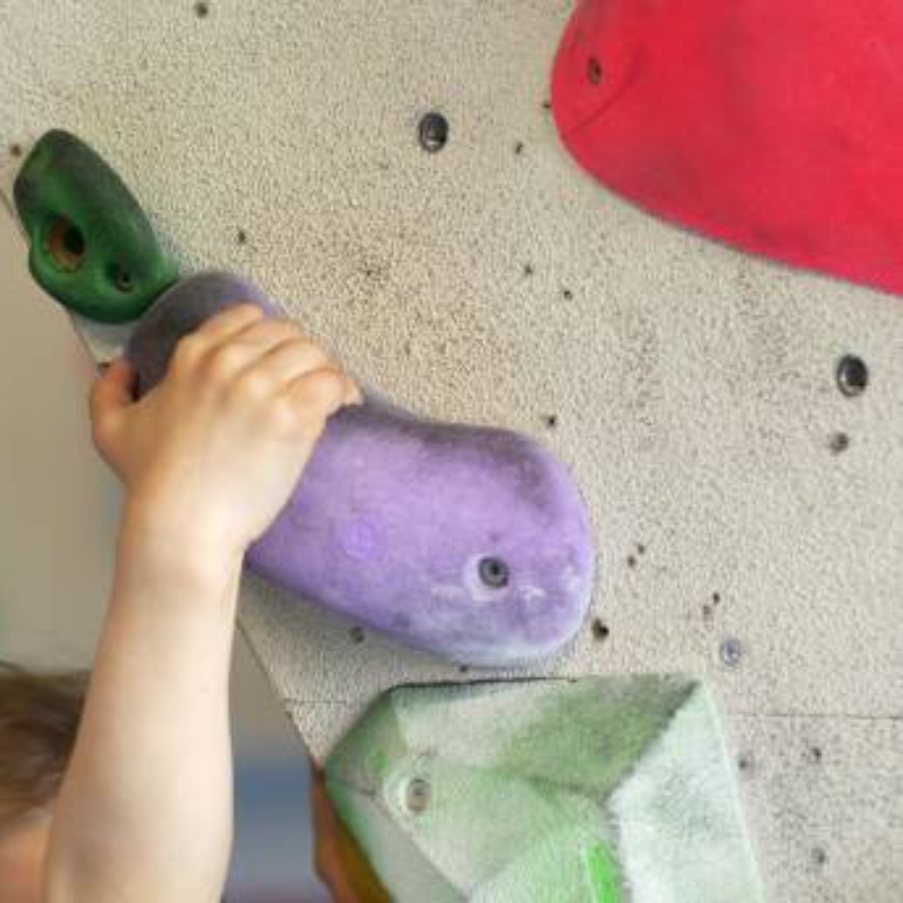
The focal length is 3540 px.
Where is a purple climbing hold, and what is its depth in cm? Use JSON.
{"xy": [416, 515], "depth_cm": 122.5}
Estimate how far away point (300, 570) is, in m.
1.24
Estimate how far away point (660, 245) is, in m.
1.23
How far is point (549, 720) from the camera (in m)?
1.24
